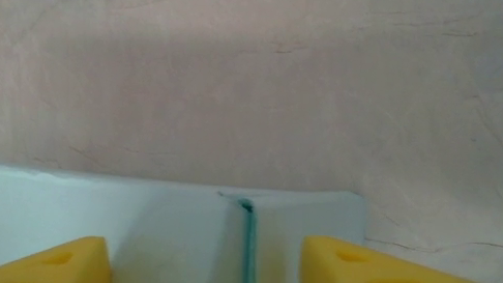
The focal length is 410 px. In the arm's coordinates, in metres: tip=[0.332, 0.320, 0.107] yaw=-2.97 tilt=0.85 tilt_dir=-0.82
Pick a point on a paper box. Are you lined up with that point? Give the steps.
Paper box: pixel (172, 237)
Spot straight below the gripper: (204, 257)
Gap right in the image: about -0.004 m
Gap up in the image: about 0.005 m
Image right, in the arm's axes = (cos(yaw), sin(yaw)) = (cos(-2.97), sin(-2.97)) = (-0.985, -0.171)
Image up, in the arm's axes = (-sin(yaw), cos(yaw)) = (0.171, -0.985)
Move = gap right * image right + gap up * image up = -0.004 * (-0.985, -0.171) + 0.005 * (0.171, -0.985) = (0.005, -0.004) m
Goal = tip + move = (0.332, 0.320) + (0.005, -0.004) = (0.337, 0.316) m
Length of the move = sqrt(0.005^2 + (-0.004)^2) = 0.006 m
Lined up (within 0.02 m)? 0.006 < 0.02, so yes
